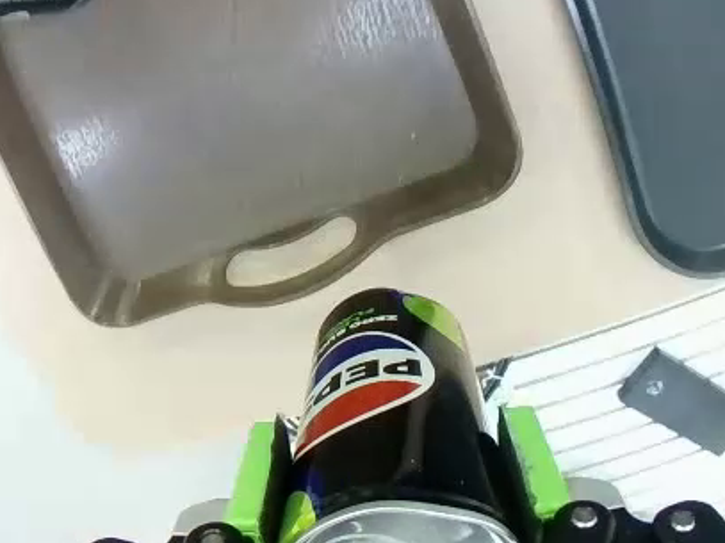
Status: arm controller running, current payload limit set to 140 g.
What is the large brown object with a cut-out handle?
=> It is a tray.
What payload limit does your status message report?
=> The reported payload limit is 140 g.
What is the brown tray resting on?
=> The brown tray is resting on a pale beige surface.
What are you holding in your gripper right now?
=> I am holding a black Pepsi can.
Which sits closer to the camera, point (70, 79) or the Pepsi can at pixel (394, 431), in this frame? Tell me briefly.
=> It looks like the Pepsi can at pixel (394, 431) is nearer.
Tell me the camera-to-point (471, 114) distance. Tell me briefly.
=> About 13.2 inches from the camera.
